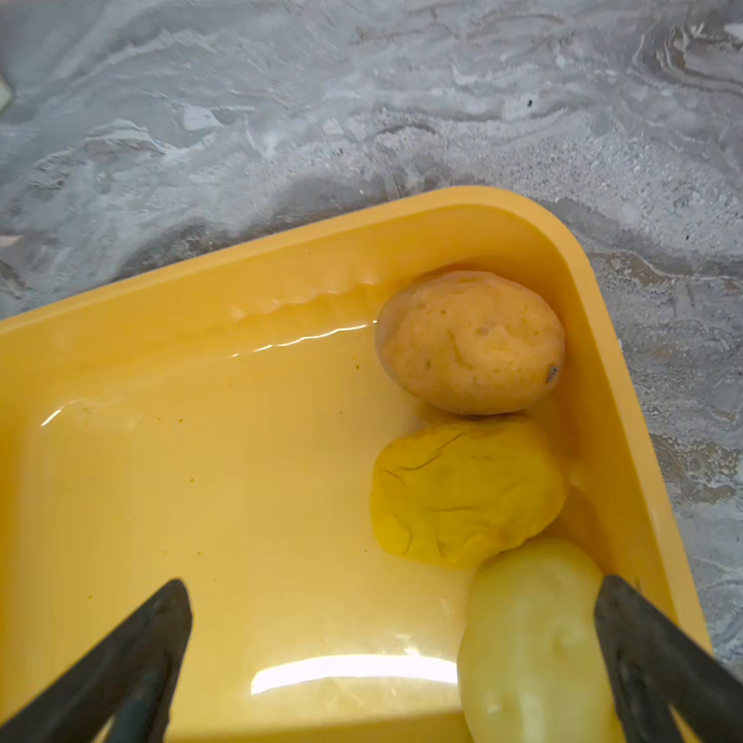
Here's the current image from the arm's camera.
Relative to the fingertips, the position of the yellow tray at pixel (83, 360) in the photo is higher.
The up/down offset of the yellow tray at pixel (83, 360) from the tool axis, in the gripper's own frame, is 2 cm down.
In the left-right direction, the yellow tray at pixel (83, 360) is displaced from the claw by 19 cm left.
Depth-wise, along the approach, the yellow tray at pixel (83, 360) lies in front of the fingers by 16 cm.
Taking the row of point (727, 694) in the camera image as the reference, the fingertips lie above it.
